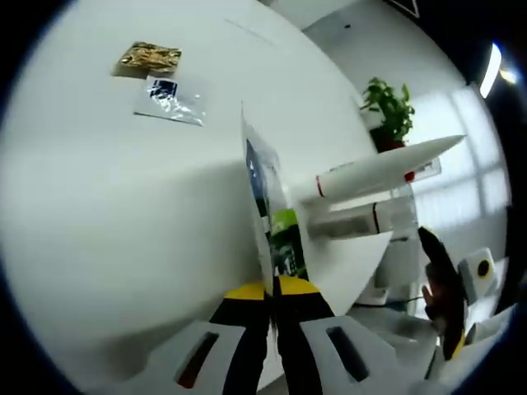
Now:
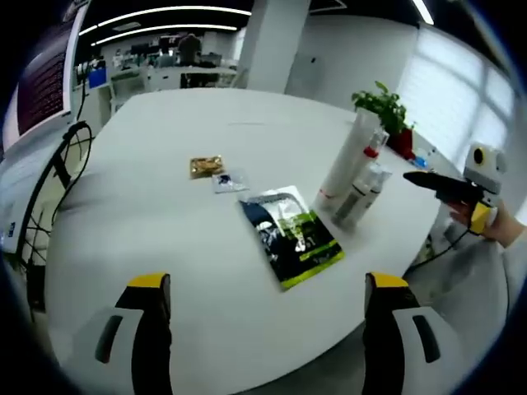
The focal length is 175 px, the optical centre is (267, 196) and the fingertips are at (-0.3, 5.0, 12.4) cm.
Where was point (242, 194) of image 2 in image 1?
[183, 130]
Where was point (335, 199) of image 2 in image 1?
[326, 200]
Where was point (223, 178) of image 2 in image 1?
[162, 88]
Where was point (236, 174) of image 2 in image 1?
[190, 87]
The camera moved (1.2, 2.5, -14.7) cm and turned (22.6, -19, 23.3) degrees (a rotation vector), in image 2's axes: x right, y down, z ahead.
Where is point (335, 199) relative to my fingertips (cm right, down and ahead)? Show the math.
Same point in image 1: (326, 200)
Lens distortion: small
Corrected for the turn = (326, 200) rotated by (-22.6, 19, -23.3) degrees = (420, 234)
Shift in x = 420 - 335 = 85 px
Pixels from centre = 420 - 267 = 153 px
Depth = (focal length × move right - pixels from centre × move ahead) / shift = (175 × 1.2 - 153 × (-14.7)) / 85 = (210 - (-2249.1)) / 85 = 2459.1 / 85 = 28.9 cm
Right of the camera ≈ 12.0 cm
Down from the camera ≈ 0.6 cm
Offset = (right, down, depth) - fingertips = (12.0, 0.6, 28.9) - (-0.3, 5.0, 12.4) = (12.3, -4.4, 16.5) cm
Is that point where the fingertips would close? no
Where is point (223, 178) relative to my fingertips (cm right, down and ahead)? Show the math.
Same point in image 1: (162, 88)
Lens distortion: too large to triangulate
Depth ≈ 31.2 cm
Right of the camera ≈ -8.0 cm
Down from the camera ≈ -3.2 cm
Offset = (right, down, depth) - fingertips = (-8.0, -3.2, 31.2) - (-0.3, 5.0, 12.4) = (-7.7, -8.2, 18.8) cm
Is that point where the fingertips would close? no
